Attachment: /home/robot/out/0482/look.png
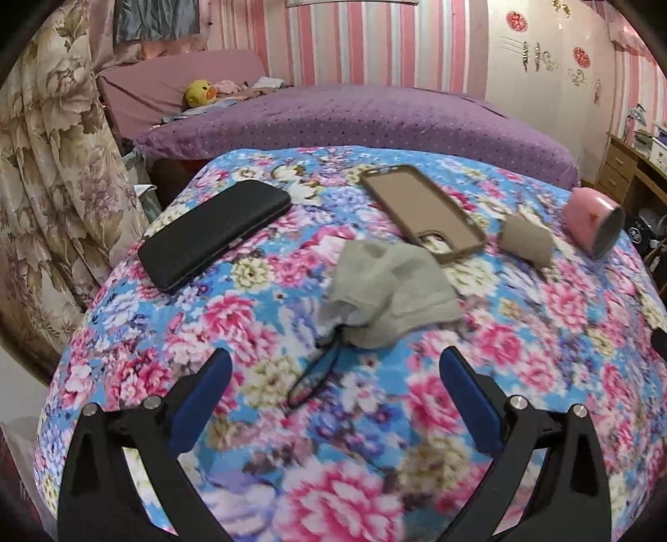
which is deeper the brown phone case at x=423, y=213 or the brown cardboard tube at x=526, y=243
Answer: The brown phone case is more distant.
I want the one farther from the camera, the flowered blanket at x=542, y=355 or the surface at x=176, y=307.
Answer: the surface at x=176, y=307
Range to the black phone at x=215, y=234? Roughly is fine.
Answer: Estimated at 0.21 m.
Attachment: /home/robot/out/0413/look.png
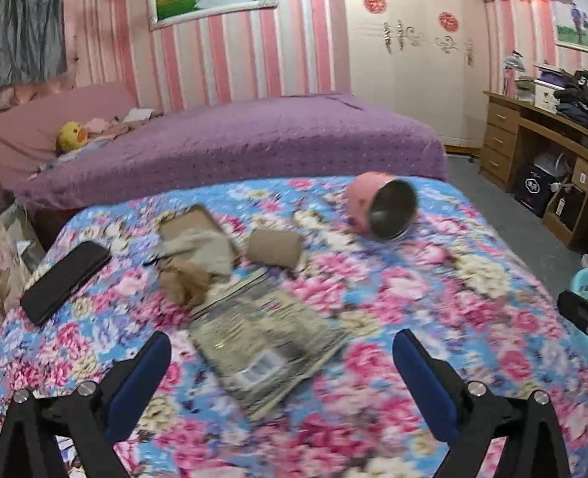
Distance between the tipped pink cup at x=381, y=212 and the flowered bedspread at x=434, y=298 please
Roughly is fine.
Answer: approx 0.14 m
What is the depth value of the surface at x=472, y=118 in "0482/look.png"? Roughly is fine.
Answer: The surface at x=472, y=118 in "0482/look.png" sits about 0.74 m away.
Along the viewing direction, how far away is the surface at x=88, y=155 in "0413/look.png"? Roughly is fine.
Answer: I'd estimate 1.17 m.
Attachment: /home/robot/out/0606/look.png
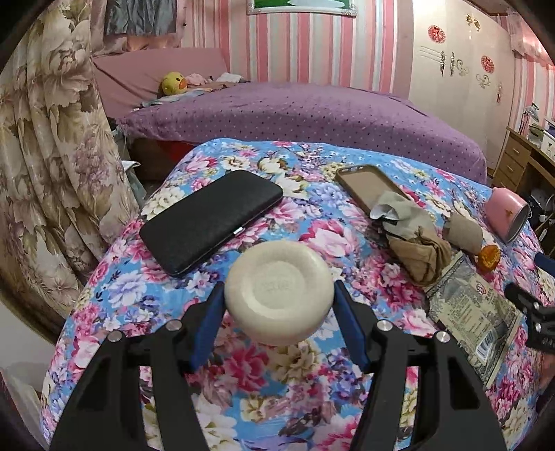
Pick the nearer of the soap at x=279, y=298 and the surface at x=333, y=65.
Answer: The nearer one is the soap at x=279, y=298.
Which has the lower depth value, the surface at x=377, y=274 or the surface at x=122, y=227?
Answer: Going with the surface at x=377, y=274.
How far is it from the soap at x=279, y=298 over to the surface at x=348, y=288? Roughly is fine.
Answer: Just about 0.08 m.
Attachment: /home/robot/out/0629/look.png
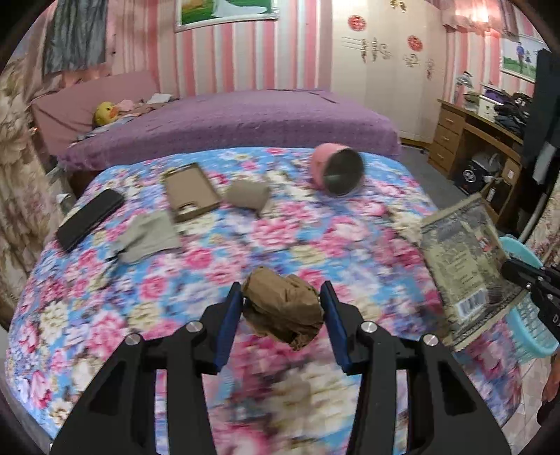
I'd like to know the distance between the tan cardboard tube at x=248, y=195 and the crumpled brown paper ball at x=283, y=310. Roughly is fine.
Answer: 0.21 m
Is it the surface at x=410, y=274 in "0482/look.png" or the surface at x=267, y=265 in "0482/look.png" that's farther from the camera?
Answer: the surface at x=267, y=265 in "0482/look.png"
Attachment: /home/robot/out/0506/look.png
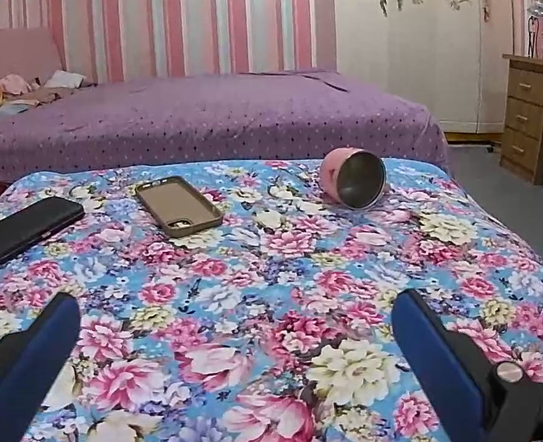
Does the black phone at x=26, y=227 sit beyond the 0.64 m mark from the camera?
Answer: No
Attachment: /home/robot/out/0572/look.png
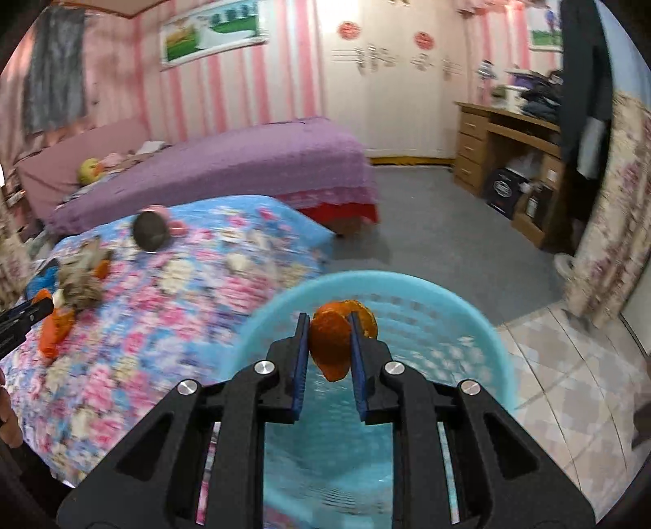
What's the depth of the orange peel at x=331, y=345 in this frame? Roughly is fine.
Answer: It's roughly 0.11 m from the lens.
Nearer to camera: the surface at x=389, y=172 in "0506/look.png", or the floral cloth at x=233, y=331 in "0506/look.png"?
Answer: The floral cloth at x=233, y=331 in "0506/look.png" is nearer the lens.
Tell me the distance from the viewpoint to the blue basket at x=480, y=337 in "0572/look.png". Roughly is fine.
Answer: Close to 0.20 m.
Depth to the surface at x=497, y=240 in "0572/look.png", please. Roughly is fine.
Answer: It's about 1.20 m away.
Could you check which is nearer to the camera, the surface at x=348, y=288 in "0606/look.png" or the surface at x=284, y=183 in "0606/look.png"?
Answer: That's the surface at x=348, y=288 in "0606/look.png".
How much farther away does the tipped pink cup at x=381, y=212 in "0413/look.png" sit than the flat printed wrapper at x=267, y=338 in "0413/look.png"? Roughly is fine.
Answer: The tipped pink cup at x=381, y=212 in "0413/look.png" is 0.14 m farther back.
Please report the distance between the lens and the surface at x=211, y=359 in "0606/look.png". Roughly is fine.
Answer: Somewhere near 0.12 m.
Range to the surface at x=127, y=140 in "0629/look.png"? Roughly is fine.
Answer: 0.84 m or so.
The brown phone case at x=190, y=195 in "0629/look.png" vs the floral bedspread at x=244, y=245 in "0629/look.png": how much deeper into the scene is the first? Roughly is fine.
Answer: About 0.08 m further away.
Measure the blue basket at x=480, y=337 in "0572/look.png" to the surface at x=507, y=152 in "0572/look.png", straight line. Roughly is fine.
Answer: Estimated: 1.96 m.
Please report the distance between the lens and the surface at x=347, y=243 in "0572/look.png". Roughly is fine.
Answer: 1.26 m from the camera.
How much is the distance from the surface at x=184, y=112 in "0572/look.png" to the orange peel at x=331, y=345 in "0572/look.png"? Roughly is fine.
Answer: Around 3.29 m, point to point.
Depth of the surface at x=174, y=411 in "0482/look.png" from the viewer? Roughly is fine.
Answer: It's roughly 0.06 m from the lens.
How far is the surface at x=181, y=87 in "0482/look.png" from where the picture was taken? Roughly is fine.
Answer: Its depth is about 1.19 m.
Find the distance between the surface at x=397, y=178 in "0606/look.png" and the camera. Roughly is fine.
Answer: I'd estimate 0.28 m.
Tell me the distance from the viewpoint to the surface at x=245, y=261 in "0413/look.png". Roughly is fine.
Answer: Around 0.30 m.
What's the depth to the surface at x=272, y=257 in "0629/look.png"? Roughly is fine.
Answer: The depth is 0.23 m.
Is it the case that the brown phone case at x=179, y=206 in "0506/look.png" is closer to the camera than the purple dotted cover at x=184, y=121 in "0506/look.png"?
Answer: Yes
